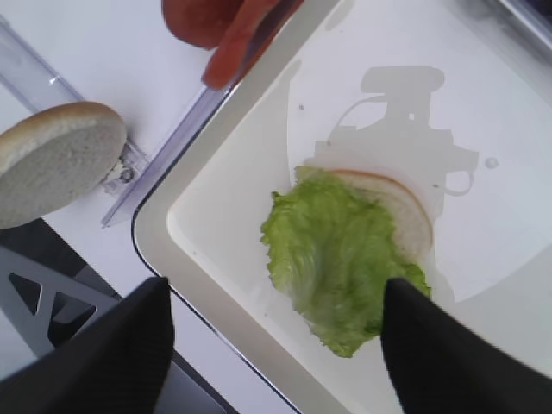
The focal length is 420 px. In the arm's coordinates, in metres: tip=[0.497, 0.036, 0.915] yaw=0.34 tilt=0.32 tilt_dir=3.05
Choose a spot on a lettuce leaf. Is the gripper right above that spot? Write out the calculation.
Lettuce leaf: at (334, 256)
Where the gripper would land: (334, 211)
Gap right in the image ≈ 0.001 m
Gap up in the image ≈ -0.023 m
Image right, in the arm's axes = (cos(yaw), sin(yaw)) = (cos(0.34), sin(0.34)) = (0.943, 0.333)
Image up, in the arm's axes = (-sin(yaw), cos(yaw)) = (-0.333, 0.943)
Move = gap right * image right + gap up * image up = 0.001 * (0.943, 0.333) + (-0.023) * (-0.333, 0.943) = (0.009, -0.021) m
Goal = tip + move = (0.497, 0.036) + (0.009, -0.021) = (0.506, 0.015) m
Distance to move = sqrt(0.009^2 + (-0.021)^2) = 0.023 m
Lined up (within 0.02 m)? 0.023 >= 0.02, so no
